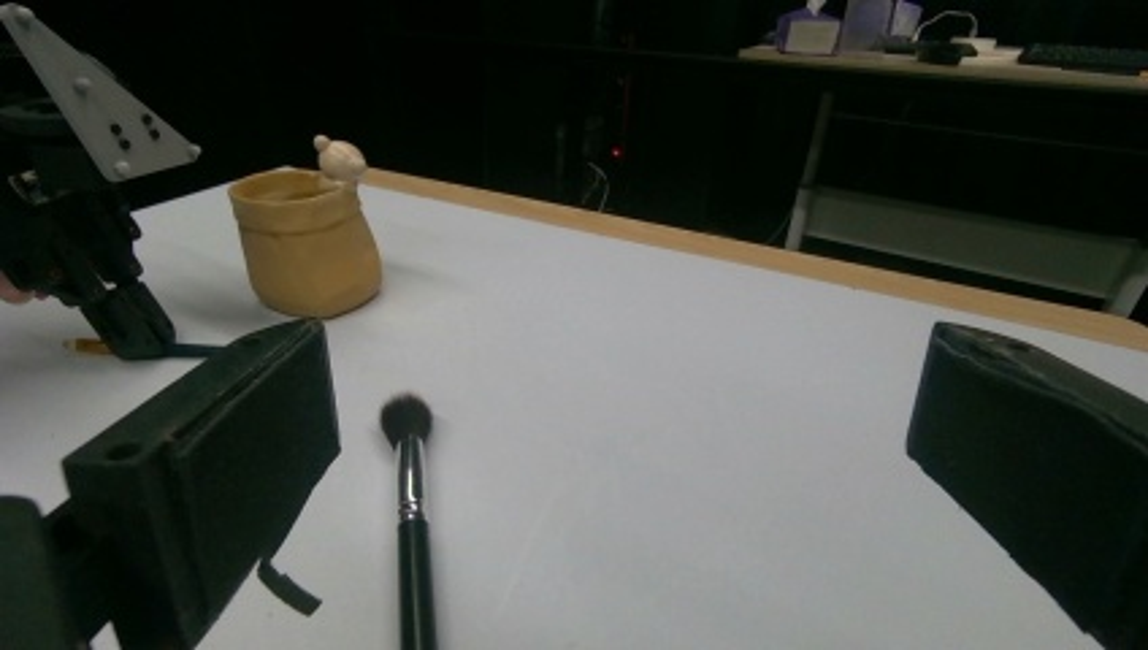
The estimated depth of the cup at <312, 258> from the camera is 35.5 cm.
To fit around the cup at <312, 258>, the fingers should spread 7.6 cm.
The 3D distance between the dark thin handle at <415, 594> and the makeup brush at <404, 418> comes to 8.9 cm.
